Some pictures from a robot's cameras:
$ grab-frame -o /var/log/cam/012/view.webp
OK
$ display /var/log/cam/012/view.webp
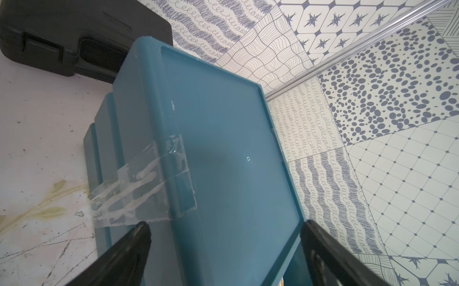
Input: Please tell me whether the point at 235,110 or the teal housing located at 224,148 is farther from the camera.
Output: point at 235,110
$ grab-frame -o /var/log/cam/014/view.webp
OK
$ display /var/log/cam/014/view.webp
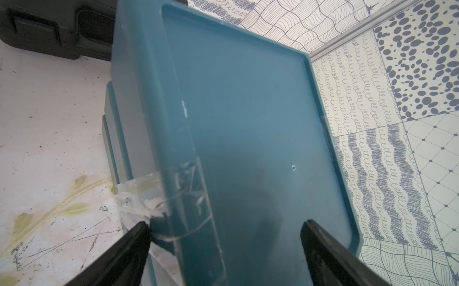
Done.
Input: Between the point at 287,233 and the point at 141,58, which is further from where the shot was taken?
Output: point at 287,233
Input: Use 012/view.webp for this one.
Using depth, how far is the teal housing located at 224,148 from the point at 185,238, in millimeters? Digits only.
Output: 73
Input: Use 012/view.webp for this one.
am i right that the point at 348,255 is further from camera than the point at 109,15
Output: nope
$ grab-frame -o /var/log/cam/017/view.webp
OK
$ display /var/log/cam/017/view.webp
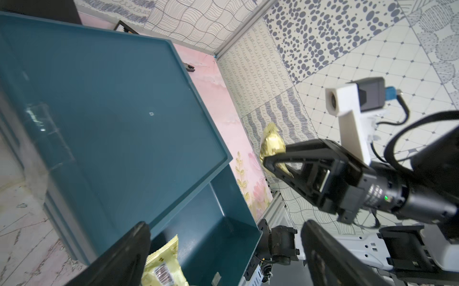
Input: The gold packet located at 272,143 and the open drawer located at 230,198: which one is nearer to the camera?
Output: gold packet
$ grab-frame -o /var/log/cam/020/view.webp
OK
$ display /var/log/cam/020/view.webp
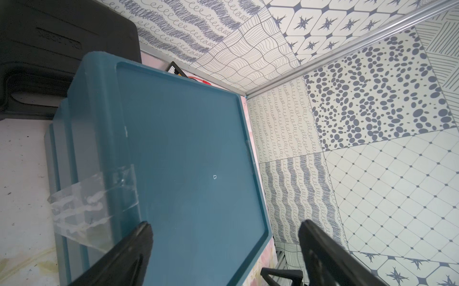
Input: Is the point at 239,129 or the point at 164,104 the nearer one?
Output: point at 164,104
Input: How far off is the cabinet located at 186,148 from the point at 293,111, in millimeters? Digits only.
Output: 691
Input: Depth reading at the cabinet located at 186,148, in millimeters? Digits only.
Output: 146
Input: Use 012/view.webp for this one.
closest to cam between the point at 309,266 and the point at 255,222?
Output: point at 309,266
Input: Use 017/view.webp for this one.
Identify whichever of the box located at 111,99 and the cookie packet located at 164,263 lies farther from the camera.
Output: cookie packet
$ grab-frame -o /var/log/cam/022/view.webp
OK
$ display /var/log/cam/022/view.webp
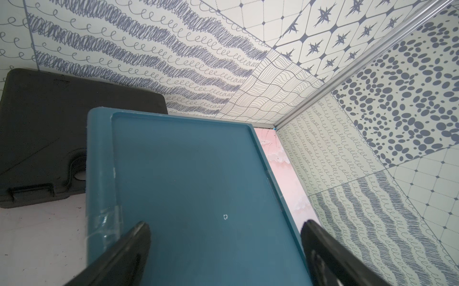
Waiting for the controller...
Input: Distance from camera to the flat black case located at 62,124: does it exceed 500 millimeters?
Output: nope
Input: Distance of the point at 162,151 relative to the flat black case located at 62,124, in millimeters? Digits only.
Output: 219
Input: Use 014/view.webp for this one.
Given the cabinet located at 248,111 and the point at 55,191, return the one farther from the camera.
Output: point at 55,191
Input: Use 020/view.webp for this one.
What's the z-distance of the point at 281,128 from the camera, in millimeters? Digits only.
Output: 764
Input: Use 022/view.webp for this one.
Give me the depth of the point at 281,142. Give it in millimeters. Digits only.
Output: 837
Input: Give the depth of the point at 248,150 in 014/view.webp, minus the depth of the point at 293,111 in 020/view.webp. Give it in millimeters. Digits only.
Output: -639
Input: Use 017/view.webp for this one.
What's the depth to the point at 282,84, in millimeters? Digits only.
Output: 706
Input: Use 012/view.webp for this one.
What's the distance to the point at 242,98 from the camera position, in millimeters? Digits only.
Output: 200
